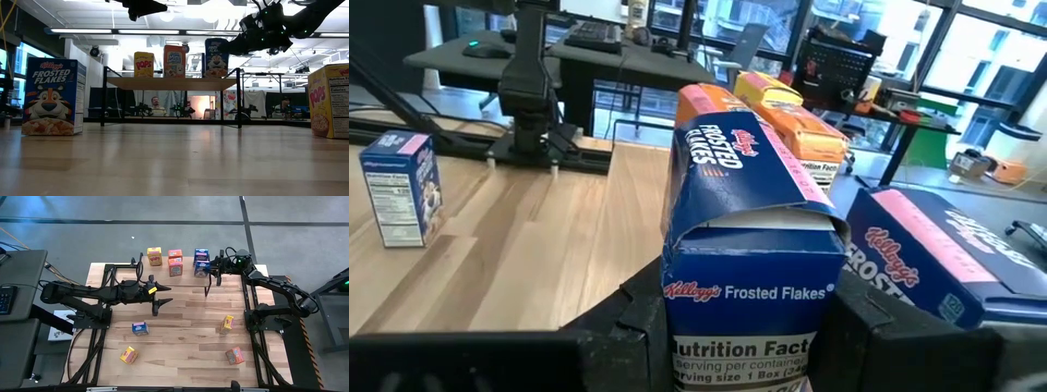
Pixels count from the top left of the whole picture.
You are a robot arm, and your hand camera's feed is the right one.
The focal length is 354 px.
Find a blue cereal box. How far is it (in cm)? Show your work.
Pixel: (746, 262)
Opposite edges: (666, 236), (846, 254)
Apparent span = √((846 - 666)² + (254 - 236)²) = 181 px
Physical span ≈ 3.7 cm
Depth = focal length · physical span / apparent span = 354 · 3.7 / 181 = 7.2 cm
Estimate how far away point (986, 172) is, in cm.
411.4
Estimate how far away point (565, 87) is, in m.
0.972
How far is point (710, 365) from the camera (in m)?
0.079
